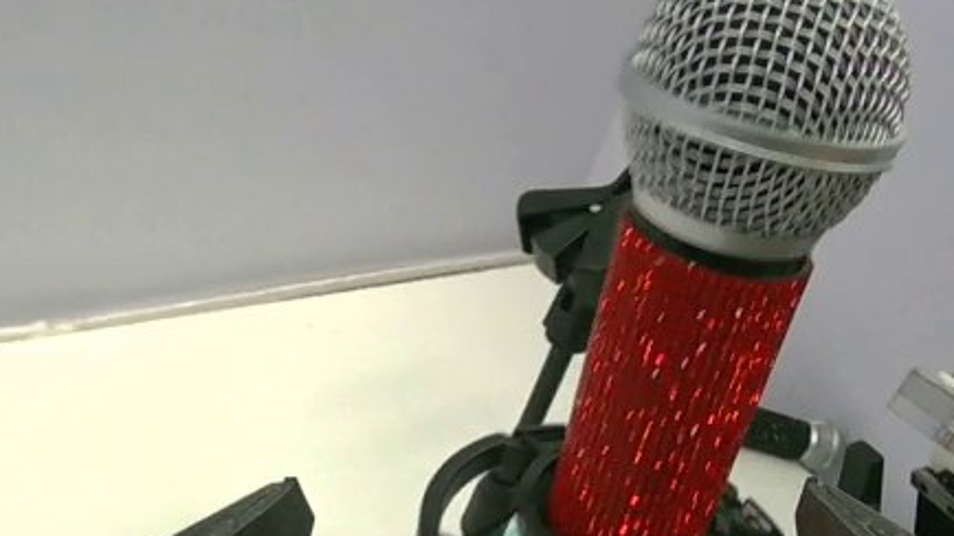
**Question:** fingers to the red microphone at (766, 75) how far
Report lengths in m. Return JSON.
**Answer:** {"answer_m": 0.080}

